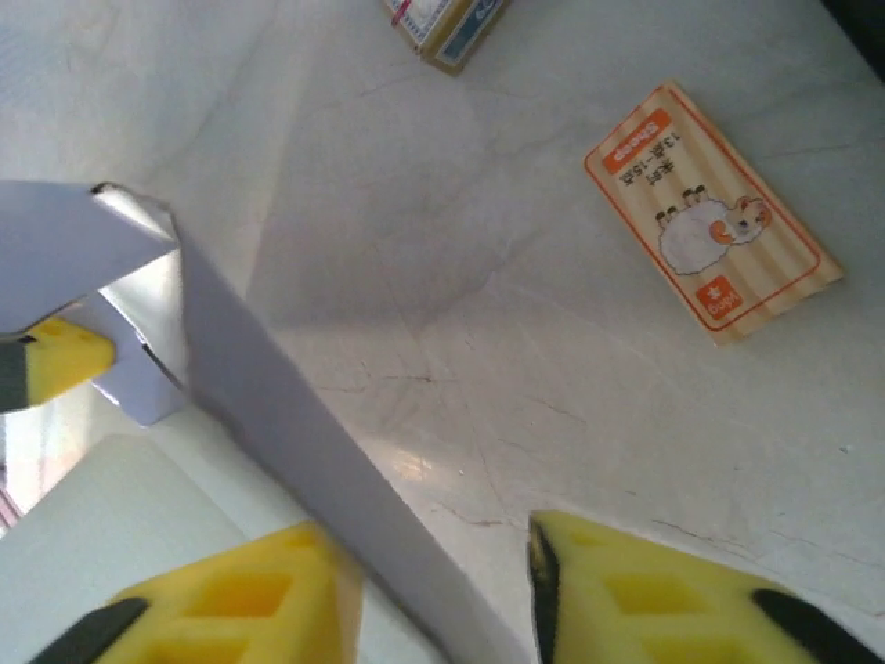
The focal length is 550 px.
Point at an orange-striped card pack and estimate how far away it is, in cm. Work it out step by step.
Position in the image: (729, 248)
Edges: (620, 124), (782, 310)
Size in the image = sqrt((782 - 620)^2 + (310 - 124)^2) = 247 px
Actual size ≈ 5.8 cm
Distance from the camera = focal length * actual size / size in the image = 550 * 5.8 / 247 = 12.9 cm
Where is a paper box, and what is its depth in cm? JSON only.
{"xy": [444, 31], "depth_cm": 16.7}
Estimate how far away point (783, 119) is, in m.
0.12
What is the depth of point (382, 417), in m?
0.22
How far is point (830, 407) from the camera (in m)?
0.12
